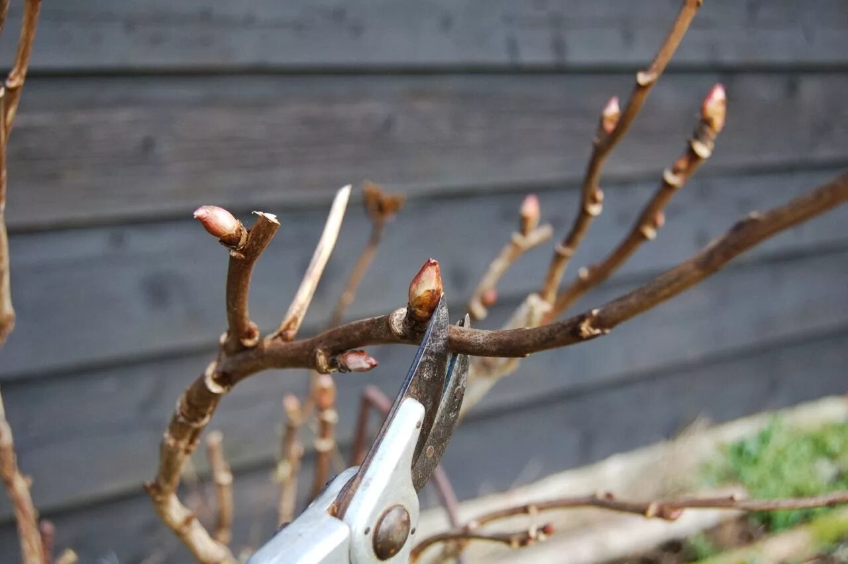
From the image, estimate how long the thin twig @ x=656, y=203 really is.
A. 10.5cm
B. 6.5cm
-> A
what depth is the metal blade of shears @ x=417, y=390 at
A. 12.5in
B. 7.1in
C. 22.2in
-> A
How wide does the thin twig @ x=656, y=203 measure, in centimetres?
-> 0.8cm.
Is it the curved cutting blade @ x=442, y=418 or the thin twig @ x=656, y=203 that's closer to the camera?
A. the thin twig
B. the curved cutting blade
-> B
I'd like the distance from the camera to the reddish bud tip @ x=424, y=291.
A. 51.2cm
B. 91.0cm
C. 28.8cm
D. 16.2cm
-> C
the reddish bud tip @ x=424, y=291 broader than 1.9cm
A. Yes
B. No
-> B
